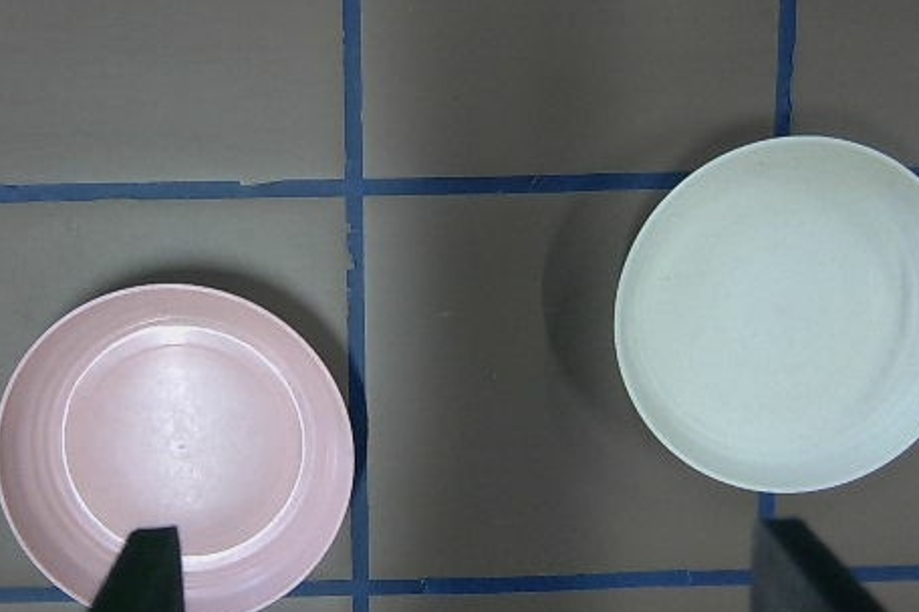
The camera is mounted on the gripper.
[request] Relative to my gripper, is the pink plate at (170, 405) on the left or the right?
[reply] Left.
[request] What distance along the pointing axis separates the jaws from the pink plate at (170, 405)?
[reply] About 37.4 centimeters.
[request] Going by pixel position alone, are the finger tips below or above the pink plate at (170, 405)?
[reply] Below.
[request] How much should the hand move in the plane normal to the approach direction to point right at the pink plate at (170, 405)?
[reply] 14.2 centimeters to the left, 10.0 centimeters down.
